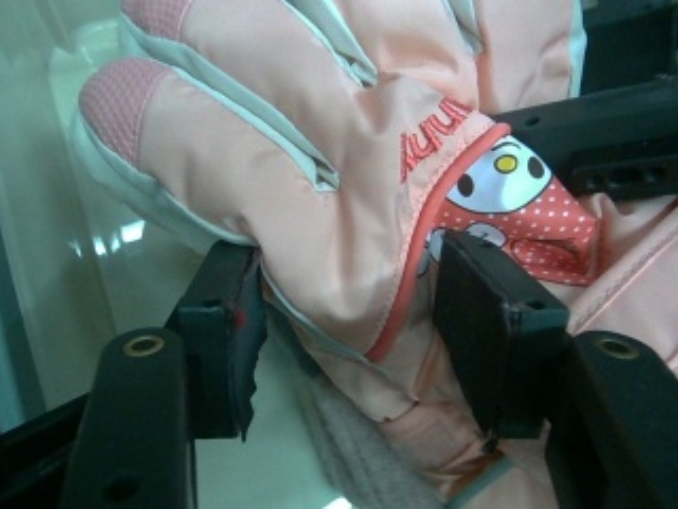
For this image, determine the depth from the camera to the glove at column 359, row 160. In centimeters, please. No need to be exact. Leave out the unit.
10
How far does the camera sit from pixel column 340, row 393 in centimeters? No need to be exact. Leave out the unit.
16
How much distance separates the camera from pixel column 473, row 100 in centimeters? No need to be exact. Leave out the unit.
12
